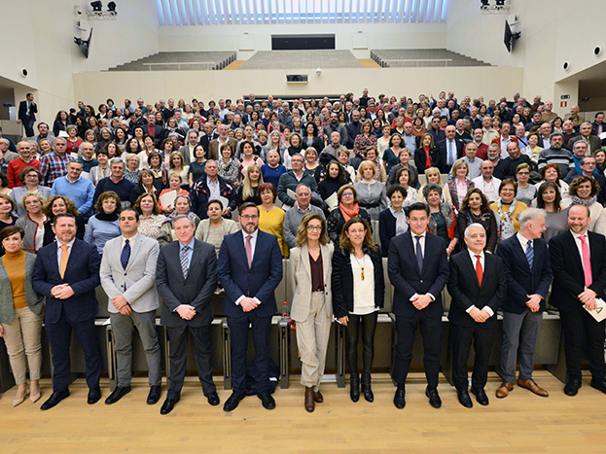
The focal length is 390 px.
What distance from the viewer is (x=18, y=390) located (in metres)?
2.92

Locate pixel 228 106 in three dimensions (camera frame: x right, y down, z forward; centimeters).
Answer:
(-193, -313, 1024)

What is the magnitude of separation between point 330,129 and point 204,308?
15.5 feet

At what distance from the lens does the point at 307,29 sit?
20566 mm

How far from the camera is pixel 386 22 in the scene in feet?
67.9

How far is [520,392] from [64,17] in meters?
16.0

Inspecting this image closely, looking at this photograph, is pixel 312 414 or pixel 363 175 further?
pixel 363 175

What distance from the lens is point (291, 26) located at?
2086 cm

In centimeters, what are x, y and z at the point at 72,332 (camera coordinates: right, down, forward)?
(-178, 82, 310)

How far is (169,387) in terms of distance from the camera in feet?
9.27

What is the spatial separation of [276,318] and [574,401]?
2.25m

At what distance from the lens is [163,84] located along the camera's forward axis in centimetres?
1451

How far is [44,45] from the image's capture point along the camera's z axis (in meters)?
12.0

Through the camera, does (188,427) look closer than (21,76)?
Yes

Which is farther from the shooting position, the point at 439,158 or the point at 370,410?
the point at 439,158

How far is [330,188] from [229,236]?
66.2 inches

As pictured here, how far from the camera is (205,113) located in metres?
9.68

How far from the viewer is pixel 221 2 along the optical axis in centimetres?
2082

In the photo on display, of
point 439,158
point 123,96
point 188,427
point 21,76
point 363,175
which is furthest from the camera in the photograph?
point 123,96

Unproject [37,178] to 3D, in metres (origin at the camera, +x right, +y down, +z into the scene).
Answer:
(-2.74, -0.50, 4.15)

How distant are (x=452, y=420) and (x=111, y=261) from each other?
102 inches

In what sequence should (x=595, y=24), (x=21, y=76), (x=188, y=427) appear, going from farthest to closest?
(x=21, y=76) → (x=595, y=24) → (x=188, y=427)

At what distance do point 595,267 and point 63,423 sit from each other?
3850mm
